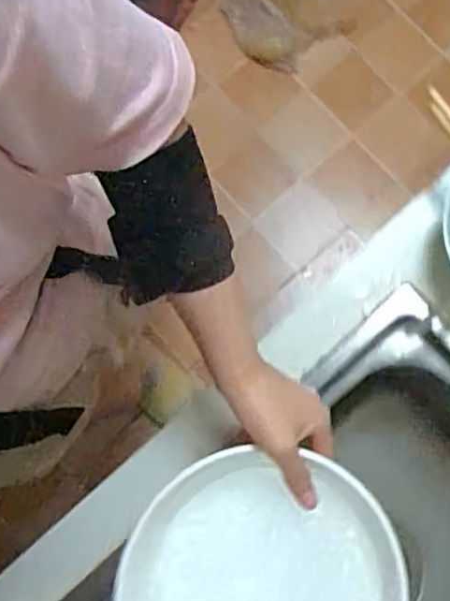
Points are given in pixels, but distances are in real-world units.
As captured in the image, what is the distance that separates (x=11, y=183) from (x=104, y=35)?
8.9cm

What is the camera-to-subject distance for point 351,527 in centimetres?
52.2

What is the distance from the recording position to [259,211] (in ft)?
4.940

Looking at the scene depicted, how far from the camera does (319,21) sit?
1.389 m

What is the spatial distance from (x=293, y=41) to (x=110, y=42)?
119.0 cm

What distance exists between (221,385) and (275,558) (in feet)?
0.484

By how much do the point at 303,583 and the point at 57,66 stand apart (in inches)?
15.85

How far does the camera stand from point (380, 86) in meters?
1.399

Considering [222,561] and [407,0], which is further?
[407,0]

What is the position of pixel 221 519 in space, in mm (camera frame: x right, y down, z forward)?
(1, 165, 538)

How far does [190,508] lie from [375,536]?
0.144 m

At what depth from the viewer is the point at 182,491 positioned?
1.792 feet

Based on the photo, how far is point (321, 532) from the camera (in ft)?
1.722

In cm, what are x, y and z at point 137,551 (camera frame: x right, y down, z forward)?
(-6.1, 18.4, 53.3)

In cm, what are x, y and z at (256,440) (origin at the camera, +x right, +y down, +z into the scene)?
(2.5, 9.5, 47.6)

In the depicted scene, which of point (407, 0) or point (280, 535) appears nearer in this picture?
point (280, 535)

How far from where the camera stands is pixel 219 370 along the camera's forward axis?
48.0cm

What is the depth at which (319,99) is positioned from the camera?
142.8 cm

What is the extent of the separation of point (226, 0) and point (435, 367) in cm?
107.5

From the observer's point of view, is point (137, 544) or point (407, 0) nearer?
point (137, 544)

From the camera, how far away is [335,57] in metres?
1.397
